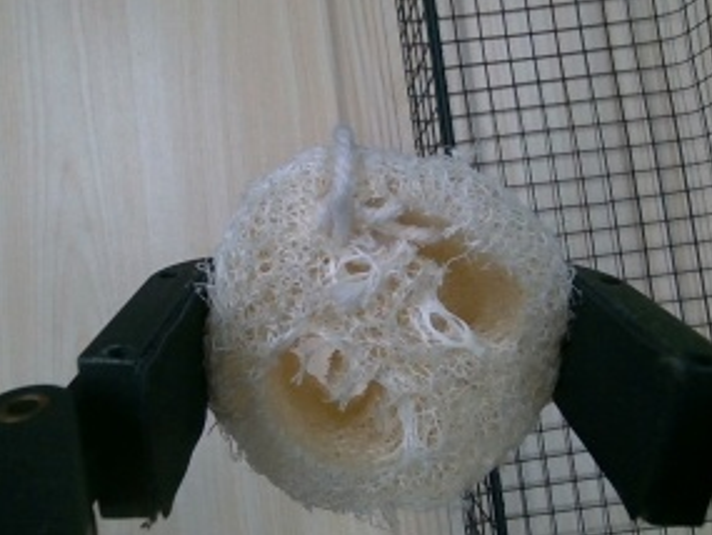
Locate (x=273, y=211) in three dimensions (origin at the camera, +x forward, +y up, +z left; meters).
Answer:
(0.070, 0.007, 0.011)

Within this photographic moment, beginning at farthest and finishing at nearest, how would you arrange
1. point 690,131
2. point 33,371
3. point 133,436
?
point 690,131 > point 33,371 > point 133,436

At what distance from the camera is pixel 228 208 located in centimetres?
26.5

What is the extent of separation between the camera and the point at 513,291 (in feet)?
0.243

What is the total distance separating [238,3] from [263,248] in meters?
0.245

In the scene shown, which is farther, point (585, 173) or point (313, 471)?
point (585, 173)

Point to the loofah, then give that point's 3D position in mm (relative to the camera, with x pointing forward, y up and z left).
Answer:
(380,341), at (73, -10, -3)

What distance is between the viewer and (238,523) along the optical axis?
0.850 ft

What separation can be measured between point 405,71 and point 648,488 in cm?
24.0

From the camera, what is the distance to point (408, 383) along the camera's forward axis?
7.6 cm

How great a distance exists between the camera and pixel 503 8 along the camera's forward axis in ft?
0.907

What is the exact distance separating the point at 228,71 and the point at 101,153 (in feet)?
0.249

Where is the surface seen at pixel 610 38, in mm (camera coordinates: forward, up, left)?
(279, 116, -129)

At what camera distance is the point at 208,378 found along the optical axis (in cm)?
8.0

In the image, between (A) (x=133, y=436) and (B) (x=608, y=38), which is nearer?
(A) (x=133, y=436)

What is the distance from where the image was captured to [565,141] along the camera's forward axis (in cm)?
27.5

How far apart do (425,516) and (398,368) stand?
21.9 centimetres

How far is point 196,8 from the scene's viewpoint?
0.269m
